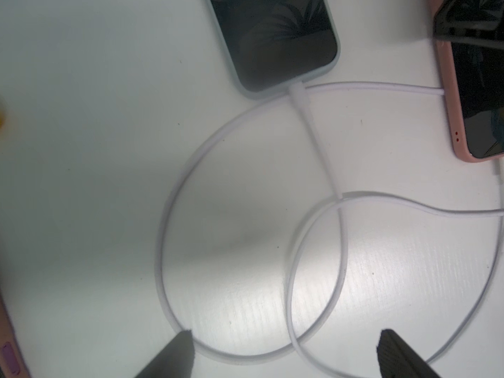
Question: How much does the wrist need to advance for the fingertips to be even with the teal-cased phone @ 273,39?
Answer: 0.121 metres

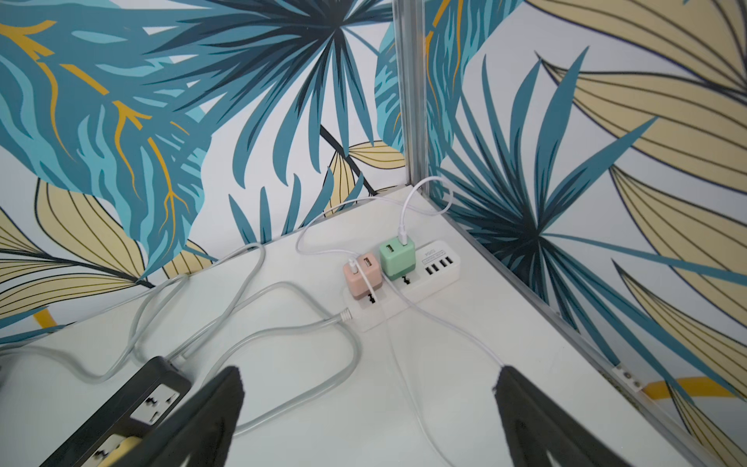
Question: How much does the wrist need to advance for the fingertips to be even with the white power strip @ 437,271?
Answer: 0.217 metres

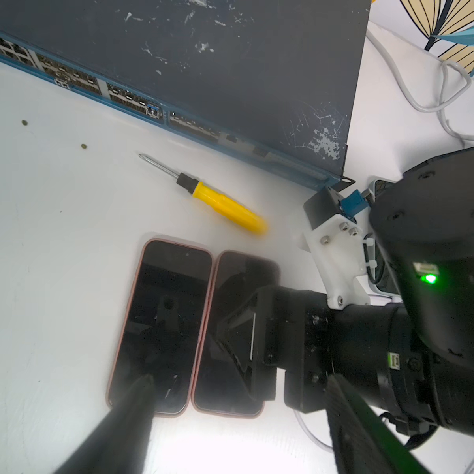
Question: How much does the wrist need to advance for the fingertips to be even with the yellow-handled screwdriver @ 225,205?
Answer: 0.213 metres

